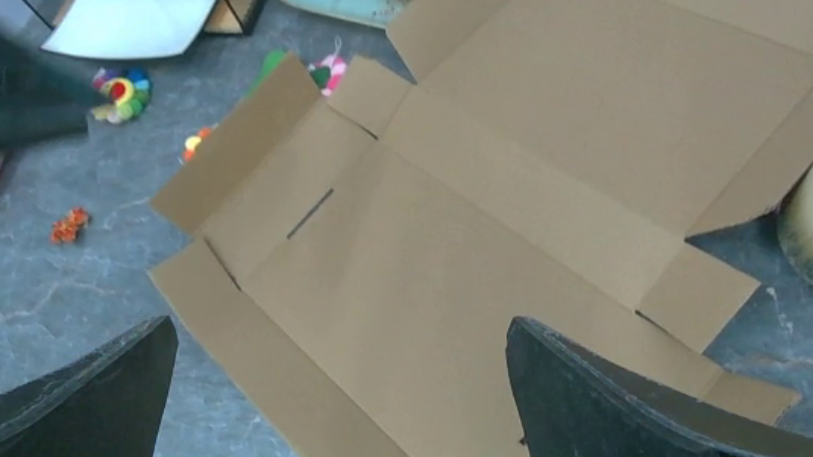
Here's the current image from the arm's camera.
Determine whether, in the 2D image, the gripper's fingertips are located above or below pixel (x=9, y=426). above
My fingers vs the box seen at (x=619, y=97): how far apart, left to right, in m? right: 0.230 meters
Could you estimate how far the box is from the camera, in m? 0.487 meters
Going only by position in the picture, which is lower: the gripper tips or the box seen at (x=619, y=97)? the gripper tips
